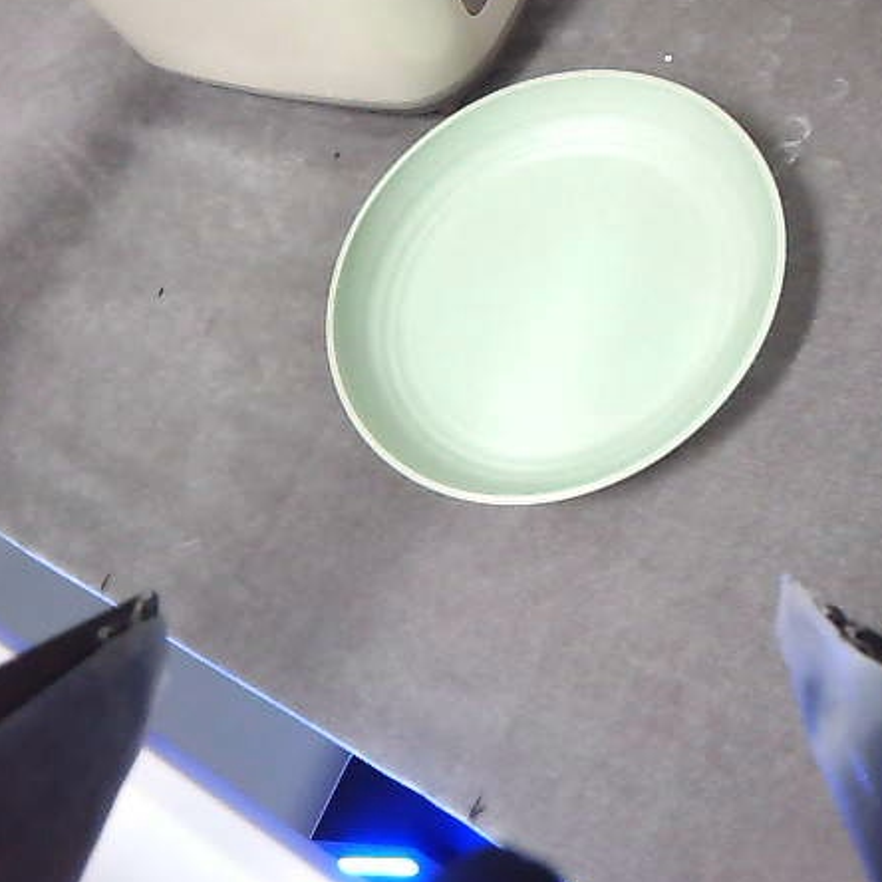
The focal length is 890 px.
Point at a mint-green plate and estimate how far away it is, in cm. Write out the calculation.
Position in the image: (561, 269)
Edge pixels: (383, 459), (728, 115)
Size in the image = sqrt((728 - 383)^2 + (459 - 115)^2) = 487 px
Actual size ≈ 19.7 cm
Depth = focal length * actual size / size in the image = 890 * 19.7 / 487 = 36.0 cm
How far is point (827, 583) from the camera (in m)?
0.316
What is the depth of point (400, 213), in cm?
41.4
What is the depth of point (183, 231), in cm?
49.2
